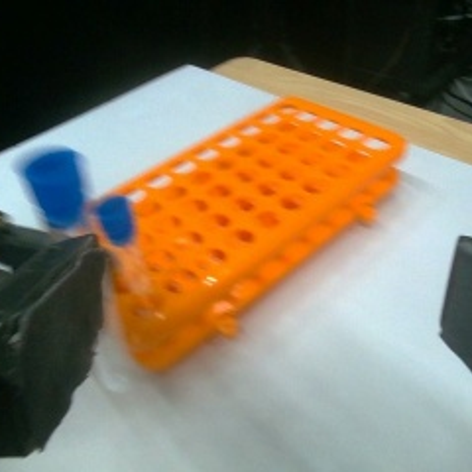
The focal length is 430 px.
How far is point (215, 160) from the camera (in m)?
0.32
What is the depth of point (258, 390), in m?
0.24
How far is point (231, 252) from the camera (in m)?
0.25
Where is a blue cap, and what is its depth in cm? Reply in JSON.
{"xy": [115, 219], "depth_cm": 18.0}
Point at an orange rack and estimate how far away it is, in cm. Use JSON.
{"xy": [248, 201], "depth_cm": 28.3}
